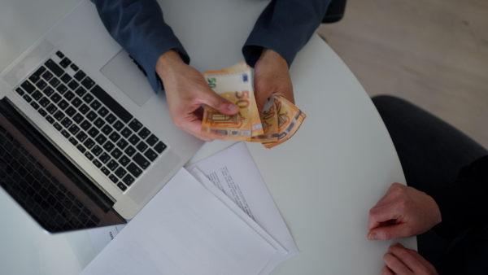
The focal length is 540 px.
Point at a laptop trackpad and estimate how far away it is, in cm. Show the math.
Location: (128, 78)
Edges: (111, 58), (148, 99)
Size in pixels = sqrt((148 - 111)**2 + (99 - 58)**2) = 55 px
True size ~ 10.5 cm
Depth = focal length * true size / size in pixels = 540 * 10.5 / 55 = 103.1 cm
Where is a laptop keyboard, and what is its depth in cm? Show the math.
Location: (92, 120)
Edges: (35, 71), (145, 168)
Size in pixels = sqrt((145 - 35)**2 + (168 - 71)**2) = 147 px
True size ~ 27.3 cm
Depth = focal length * true size / size in pixels = 540 * 27.3 / 147 = 100.3 cm
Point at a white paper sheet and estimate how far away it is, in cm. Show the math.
Location: (246, 190)
Edges: (215, 154), (298, 252)
Size in pixels = sqrt((298 - 215)**2 + (252 - 154)**2) = 128 px
True size ~ 23.8 cm
Depth = focal length * true size / size in pixels = 540 * 23.8 / 128 = 100.4 cm
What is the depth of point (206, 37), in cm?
108.0
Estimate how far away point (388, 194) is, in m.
1.006
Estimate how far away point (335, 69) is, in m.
1.082
